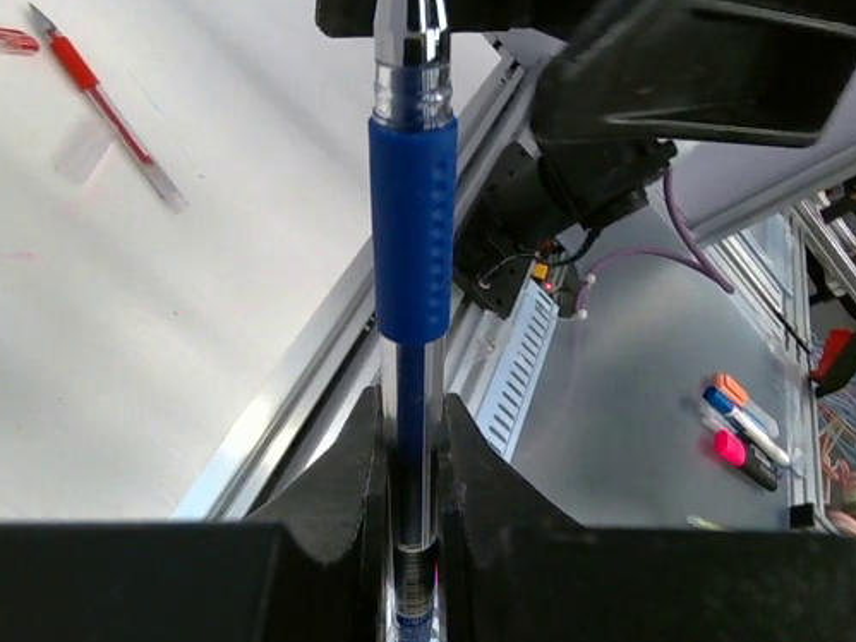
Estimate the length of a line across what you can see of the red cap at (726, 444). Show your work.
Actual size ~ 4.5 cm
Endpoints: (715, 433), (746, 464)
Apparent size = sqrt((746 - 715)**2 + (464 - 433)**2) = 44 px
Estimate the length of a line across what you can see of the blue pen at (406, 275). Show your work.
Actual size ~ 1.0 cm
Endpoints: (376, 275), (452, 275)
Apparent size = 452 - 376 = 76 px
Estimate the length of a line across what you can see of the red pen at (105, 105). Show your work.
Actual size ~ 13.7 cm
Endpoints: (30, 5), (182, 209)
Apparent size = sqrt((182 - 30)**2 + (209 - 5)**2) = 254 px
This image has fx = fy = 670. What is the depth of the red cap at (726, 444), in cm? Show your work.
Distance = focal length * actual size / apparent size = 670 * 4.5 / 44 = 68.5 cm
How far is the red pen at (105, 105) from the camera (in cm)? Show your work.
Distance = focal length * actual size / apparent size = 670 * 13.7 / 254 = 36.1 cm
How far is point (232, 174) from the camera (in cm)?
41.3
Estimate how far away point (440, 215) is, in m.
0.082
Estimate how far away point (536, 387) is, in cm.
52.6
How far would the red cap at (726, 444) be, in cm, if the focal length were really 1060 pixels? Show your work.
Distance = focal length * actual size / apparent size = 1060 * 4.5 / 44 = 108.4 cm
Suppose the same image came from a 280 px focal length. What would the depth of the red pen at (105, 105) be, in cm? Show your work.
Distance = focal length * actual size / apparent size = 280 * 13.7 / 254 = 15.1 cm
